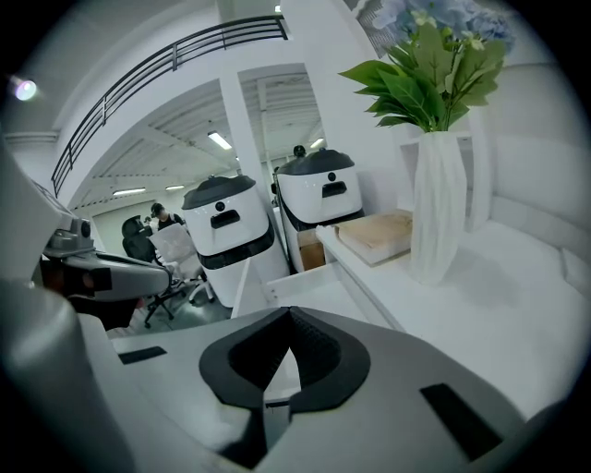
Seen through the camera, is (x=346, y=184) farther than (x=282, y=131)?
No

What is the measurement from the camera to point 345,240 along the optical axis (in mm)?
335

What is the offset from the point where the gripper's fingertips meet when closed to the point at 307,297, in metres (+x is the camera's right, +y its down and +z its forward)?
(0.058, 0.157, 0.368)

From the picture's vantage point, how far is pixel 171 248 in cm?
129.3

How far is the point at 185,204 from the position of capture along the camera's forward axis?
26.86 inches

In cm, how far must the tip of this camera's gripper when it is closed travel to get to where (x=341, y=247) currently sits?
26.9

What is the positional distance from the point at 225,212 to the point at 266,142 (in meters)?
3.93

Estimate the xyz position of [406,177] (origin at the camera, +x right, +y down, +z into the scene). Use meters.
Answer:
(0.433, -0.229, 0.419)

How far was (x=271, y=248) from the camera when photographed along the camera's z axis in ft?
2.98

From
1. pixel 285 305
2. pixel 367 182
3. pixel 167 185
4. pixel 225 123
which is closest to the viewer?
pixel 285 305

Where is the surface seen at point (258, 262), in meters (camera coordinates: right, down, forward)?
(-0.219, 0.158, 0.867)

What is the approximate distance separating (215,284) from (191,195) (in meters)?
0.58

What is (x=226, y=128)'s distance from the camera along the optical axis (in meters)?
2.50

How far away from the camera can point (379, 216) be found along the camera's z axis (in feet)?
1.11

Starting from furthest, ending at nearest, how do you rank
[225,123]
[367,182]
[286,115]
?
[286,115] → [225,123] → [367,182]

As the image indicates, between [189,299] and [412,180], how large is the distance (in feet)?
7.02

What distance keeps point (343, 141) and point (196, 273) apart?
72.22 inches

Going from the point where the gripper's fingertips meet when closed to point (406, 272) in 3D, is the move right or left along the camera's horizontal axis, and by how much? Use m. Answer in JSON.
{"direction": "right", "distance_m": 0.207}

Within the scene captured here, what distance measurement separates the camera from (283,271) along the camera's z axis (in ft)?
3.34

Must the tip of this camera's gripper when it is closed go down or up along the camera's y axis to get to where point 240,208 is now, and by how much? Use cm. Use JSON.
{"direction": "up", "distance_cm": 22.3}

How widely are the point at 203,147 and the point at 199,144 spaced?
0.813ft

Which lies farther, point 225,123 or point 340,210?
point 225,123

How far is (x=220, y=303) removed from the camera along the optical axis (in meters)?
1.30

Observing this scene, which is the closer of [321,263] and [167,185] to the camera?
[321,263]

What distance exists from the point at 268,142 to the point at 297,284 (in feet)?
14.33

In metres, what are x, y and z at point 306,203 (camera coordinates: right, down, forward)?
(0.079, -0.201, 0.802)

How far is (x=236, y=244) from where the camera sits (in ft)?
2.60
